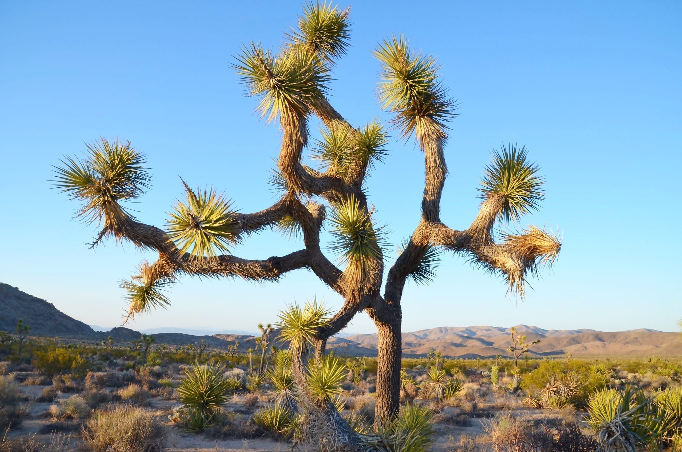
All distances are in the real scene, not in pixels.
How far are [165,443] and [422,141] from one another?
24.7 feet

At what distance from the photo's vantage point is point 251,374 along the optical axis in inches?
728

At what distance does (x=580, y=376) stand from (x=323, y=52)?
40.9 feet

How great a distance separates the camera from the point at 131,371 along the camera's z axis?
19.1 metres

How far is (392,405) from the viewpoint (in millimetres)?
7598

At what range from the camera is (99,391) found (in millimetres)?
12898

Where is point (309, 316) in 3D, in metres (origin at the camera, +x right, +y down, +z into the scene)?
(-0.48, 1.38, 6.56)

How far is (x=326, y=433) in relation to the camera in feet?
19.5

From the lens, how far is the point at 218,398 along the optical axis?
30.2 ft

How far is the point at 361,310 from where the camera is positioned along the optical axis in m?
7.38

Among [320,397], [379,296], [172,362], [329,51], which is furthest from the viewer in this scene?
[172,362]

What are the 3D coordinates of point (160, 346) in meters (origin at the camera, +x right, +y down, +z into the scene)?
(-14.37, 9.60, 34.16)

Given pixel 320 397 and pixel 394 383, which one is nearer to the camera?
pixel 320 397

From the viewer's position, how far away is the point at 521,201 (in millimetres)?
7090

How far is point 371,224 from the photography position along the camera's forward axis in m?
6.75

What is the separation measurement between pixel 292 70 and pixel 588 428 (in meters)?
8.24

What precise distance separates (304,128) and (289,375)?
446cm

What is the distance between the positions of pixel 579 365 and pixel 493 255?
1214 centimetres

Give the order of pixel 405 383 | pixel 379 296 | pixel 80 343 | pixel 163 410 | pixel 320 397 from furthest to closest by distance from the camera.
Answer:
1. pixel 80 343
2. pixel 405 383
3. pixel 163 410
4. pixel 379 296
5. pixel 320 397

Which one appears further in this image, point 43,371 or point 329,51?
point 43,371

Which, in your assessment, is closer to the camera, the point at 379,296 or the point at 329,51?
the point at 379,296

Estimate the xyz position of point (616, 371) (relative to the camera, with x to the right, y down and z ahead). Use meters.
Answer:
(15.84, 8.37, 24.66)

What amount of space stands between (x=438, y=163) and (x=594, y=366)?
14.3 meters
